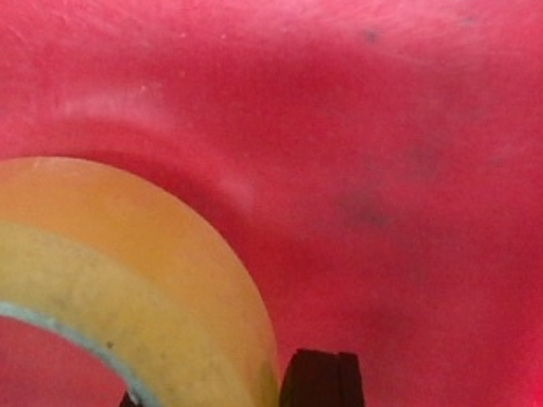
The tape at x=22, y=279 lies at roughly 11.7 centimeters from the camera.
Measured in 3D, the distance from the point at x=133, y=310 to the tape at x=22, y=279 is 1.9 centimeters.
The point at x=7, y=245 lies at roughly 11.6 centimeters from the camera.
Measured from the camera, the farther of the point at x=533, y=138 and the point at x=175, y=219 is the point at x=533, y=138.
The camera's distance to the point at x=201, y=127 is greater than its distance to the point at x=133, y=310 by 6.7 centimeters.
